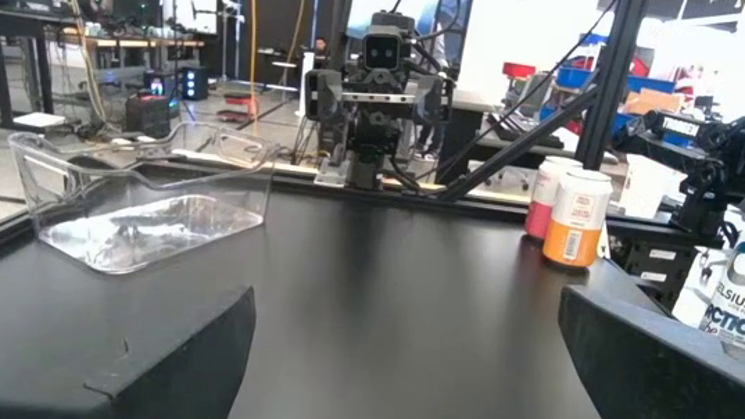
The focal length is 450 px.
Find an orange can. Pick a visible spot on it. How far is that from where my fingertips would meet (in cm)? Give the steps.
Where the fingertips would meet: at (417, 303), depth ≈ 11.0 cm
Orange can: at (586, 185), depth ≈ 60.2 cm
Ahead = object depth − fingertip depth = 60.2 − 11.0 = 49.2 cm
Right of the fingertips ≈ 27.3 cm
Down from the fingertips ≈ -7.2 cm
Straight-line distance = √(ahead² + right² + down²) = √(49.2² + 27.3² + (-7.2)²) = 56.7 cm
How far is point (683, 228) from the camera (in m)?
0.798
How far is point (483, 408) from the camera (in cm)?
34.6
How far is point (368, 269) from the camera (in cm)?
54.6
